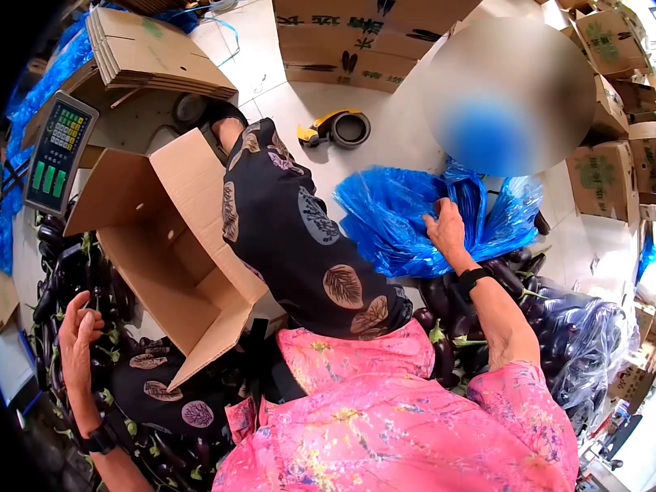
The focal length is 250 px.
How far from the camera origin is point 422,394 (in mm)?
197

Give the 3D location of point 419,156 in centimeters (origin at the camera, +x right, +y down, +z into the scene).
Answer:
(23.7, -24.0, 61.1)

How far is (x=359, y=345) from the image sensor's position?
335mm

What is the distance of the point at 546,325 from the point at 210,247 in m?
0.884

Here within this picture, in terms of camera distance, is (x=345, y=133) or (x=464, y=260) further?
(x=345, y=133)

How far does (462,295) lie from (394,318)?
15.2cm

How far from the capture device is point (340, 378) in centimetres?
30.3

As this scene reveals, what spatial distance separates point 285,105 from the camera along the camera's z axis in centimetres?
57.9

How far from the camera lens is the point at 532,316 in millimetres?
607

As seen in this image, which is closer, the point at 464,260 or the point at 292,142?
the point at 464,260

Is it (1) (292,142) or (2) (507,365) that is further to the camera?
(1) (292,142)

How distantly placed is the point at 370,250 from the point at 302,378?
38.4 cm

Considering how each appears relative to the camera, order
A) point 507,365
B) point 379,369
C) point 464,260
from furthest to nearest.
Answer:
point 464,260 → point 379,369 → point 507,365

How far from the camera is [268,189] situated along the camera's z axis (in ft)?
0.691

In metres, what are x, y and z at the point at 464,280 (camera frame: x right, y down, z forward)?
(0.240, 0.061, 0.396)

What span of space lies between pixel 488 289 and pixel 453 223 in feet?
0.528

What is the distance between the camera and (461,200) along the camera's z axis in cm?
55.6

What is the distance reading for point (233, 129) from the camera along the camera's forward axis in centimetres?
50.7

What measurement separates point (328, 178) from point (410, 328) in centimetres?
40.7

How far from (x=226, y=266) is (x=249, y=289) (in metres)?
0.047

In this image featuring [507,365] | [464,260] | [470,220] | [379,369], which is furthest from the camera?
[470,220]

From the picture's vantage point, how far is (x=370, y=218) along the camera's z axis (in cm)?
57.6

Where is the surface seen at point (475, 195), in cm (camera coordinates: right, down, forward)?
(37.0, -13.4, 55.4)
